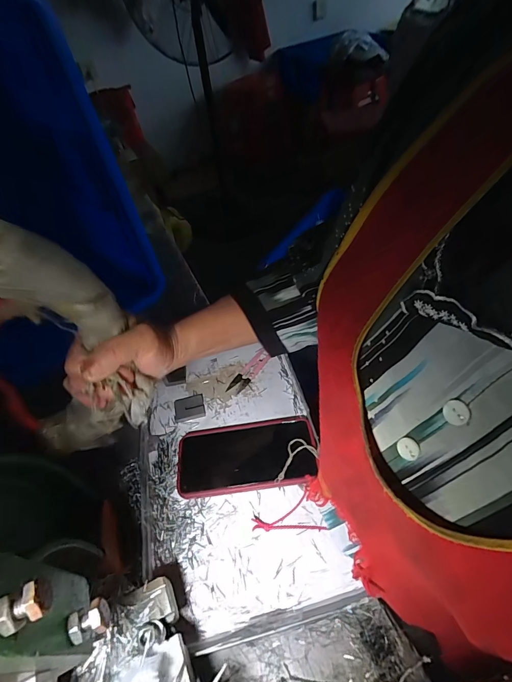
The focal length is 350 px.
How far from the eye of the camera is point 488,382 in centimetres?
16.8

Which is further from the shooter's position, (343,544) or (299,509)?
(299,509)

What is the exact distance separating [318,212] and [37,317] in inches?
43.62

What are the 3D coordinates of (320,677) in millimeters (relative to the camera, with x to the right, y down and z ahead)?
(54, 281, 296)

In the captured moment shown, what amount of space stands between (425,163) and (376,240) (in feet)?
0.164

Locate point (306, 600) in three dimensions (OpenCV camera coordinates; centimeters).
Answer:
(4.7, 23.9, 32.6)

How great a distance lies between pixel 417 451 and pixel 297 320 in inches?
8.30

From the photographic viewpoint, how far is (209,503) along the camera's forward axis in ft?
1.280

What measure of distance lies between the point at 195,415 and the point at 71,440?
161 millimetres

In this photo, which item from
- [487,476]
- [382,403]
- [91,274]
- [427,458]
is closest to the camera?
[487,476]

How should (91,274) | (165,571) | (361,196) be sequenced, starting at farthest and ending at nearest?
(165,571), (361,196), (91,274)

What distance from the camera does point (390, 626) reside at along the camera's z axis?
311 mm

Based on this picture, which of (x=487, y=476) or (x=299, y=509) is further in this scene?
(x=299, y=509)

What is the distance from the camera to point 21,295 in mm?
226

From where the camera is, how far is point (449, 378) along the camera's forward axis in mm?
185

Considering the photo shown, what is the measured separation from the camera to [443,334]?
0.609ft

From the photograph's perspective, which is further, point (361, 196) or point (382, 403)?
point (361, 196)

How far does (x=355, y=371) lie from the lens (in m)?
0.223

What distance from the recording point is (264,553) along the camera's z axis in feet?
1.163

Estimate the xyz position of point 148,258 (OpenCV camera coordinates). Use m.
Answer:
(-0.181, -0.139, 0.594)

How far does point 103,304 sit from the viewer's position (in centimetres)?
25.8

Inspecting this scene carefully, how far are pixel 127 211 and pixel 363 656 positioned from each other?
1.952 feet

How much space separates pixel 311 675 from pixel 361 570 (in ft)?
0.359
